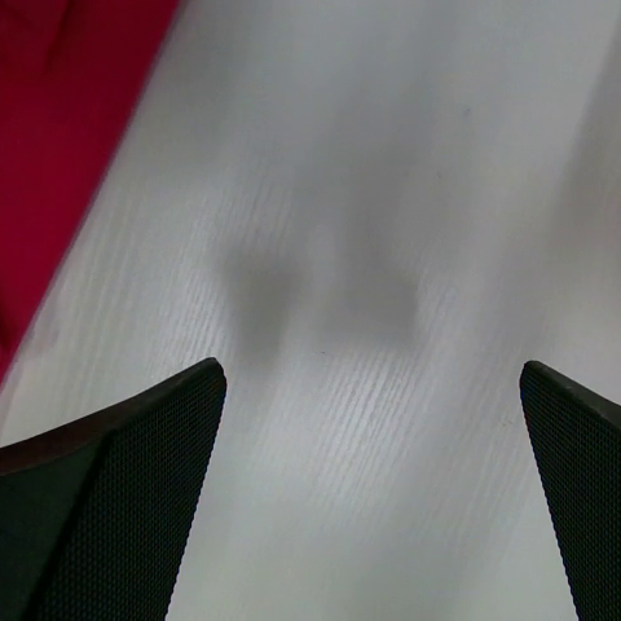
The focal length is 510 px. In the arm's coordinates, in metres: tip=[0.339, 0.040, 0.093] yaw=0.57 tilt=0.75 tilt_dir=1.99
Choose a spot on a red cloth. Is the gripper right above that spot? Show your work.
Red cloth: at (42, 135)
Spot straight below the gripper: (348, 326)
Error right in the picture ≈ -0.113 m
Error up in the picture ≈ 0.075 m
Picture right, in the arm's axes = (cos(yaw), sin(yaw)) = (cos(0.57), sin(0.57)) = (0.842, 0.540)
Picture up, in the arm's axes = (-sin(yaw), cos(yaw)) = (-0.540, 0.842)
Move = error right · picture right + error up · picture up = -0.113 · (0.842, 0.540) + 0.075 · (-0.540, 0.842) = (-0.136, 0.002) m
Goal = tip + move = (0.339, 0.040) + (-0.136, 0.002) = (0.203, 0.042) m
Distance to move = √((-0.136)² + 0.002²) = 0.136 m
Lined up (within 0.02 m)? 0.136 ≥ 0.02, so no
